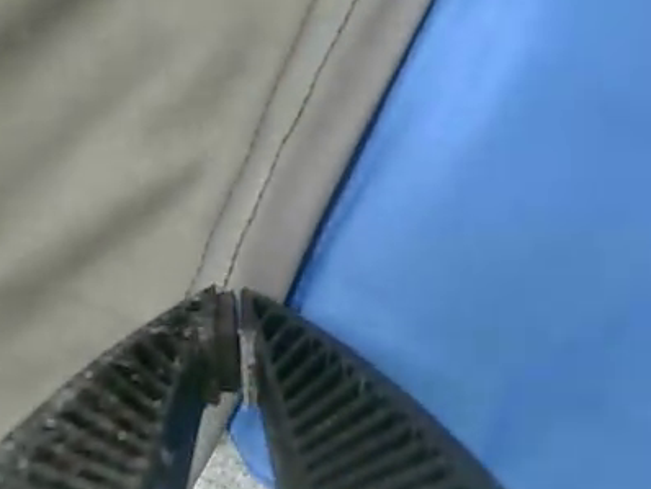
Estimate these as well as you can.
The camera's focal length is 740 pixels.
Say which is more distant from the camera: the spot at column 350, row 445 or the spot at column 465, row 345. Tell me briefly.
The spot at column 465, row 345 is the more distant one.
What's the distance from my viewpoint to the spot at column 226, row 143? Roughly is fine. Tell me briefly.
The camera is 14 cm from the spot at column 226, row 143.
The spot at column 269, row 244 from the spot at column 465, row 345, distance? Roughly is fine. Tell me briefly.
It's about 4 cm.
Say the depth of the spot at column 200, row 12. Roughly is fine. Tell me briefly.
Approximately 13 cm.
